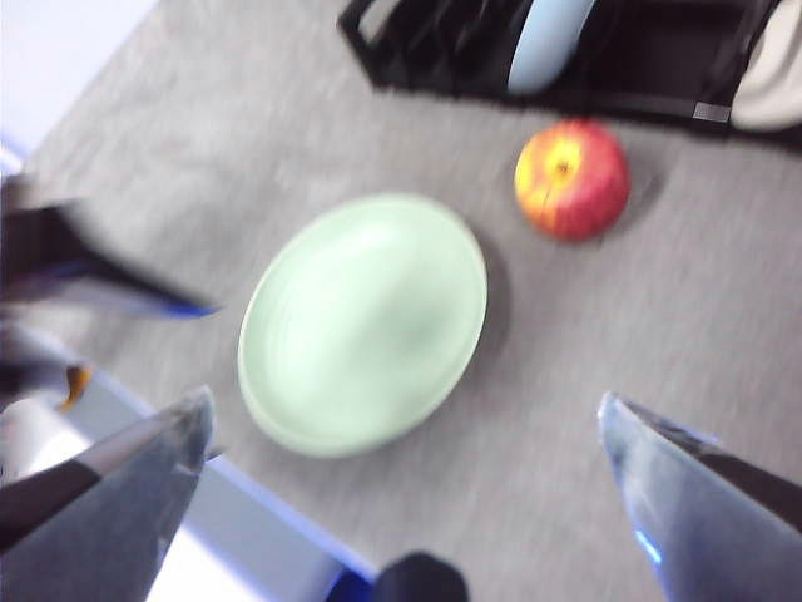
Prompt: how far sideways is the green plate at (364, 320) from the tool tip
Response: left 3.6 centimeters

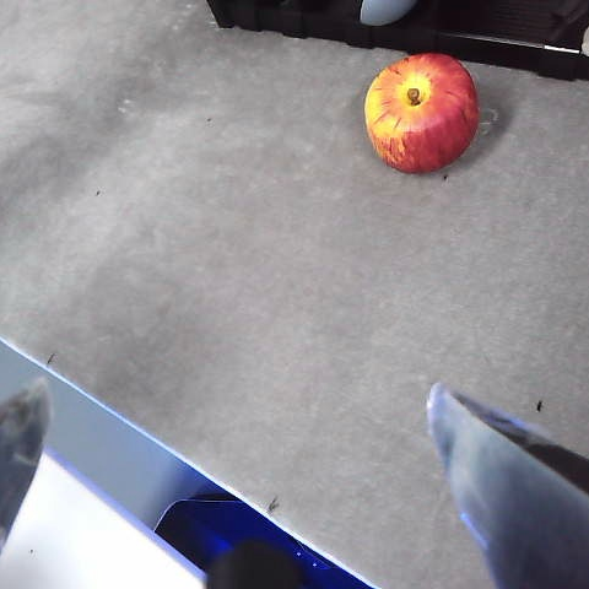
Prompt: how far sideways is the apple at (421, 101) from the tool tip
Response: right 11.1 centimeters

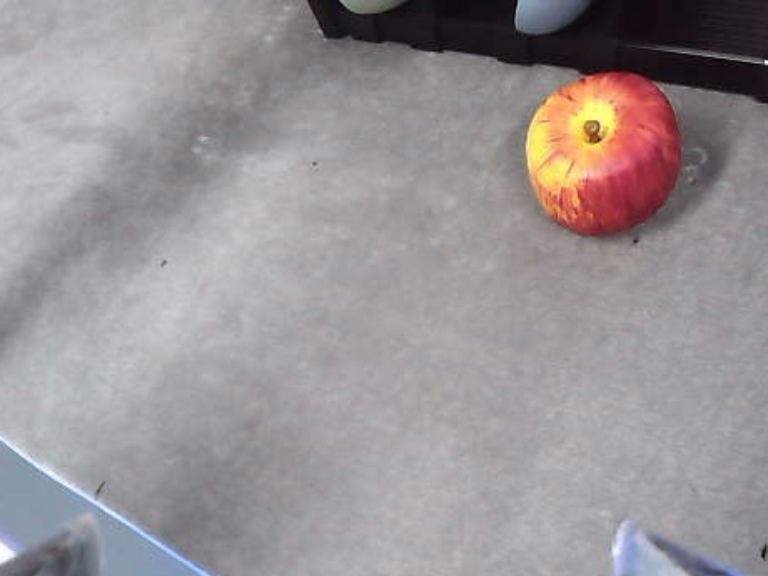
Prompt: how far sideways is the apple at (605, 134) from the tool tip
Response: right 11.1 centimeters

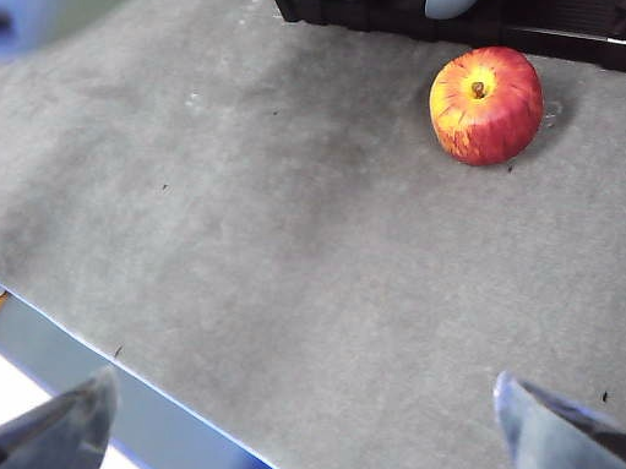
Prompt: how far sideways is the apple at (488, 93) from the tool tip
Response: right 11.1 centimeters

